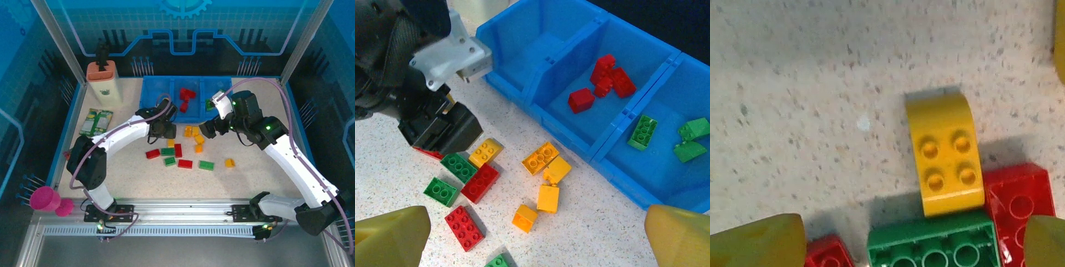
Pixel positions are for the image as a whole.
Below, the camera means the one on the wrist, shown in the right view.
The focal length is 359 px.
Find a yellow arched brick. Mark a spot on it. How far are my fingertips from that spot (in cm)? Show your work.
Where the fingertips would meet: pixel (912, 234), depth ≈ 9.3 cm
Yellow arched brick: pixel (943, 158), depth ≈ 17.7 cm
Forward = object depth - fingertip depth = 17.7 - 9.3 = 8.4 cm
Right of the fingertips ≈ 1.6 cm
Down from the fingertips ≈ -0.7 cm
Distance = √(forward² + right² + down²) = √(8.4² + 1.6² + (-0.7)²) = 8.6 cm
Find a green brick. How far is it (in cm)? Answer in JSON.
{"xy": [933, 258], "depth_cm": 18.2}
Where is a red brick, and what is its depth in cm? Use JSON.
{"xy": [1018, 218], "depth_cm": 17.8}
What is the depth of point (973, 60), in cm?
19.3
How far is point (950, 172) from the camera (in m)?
0.18
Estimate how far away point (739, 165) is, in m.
0.19
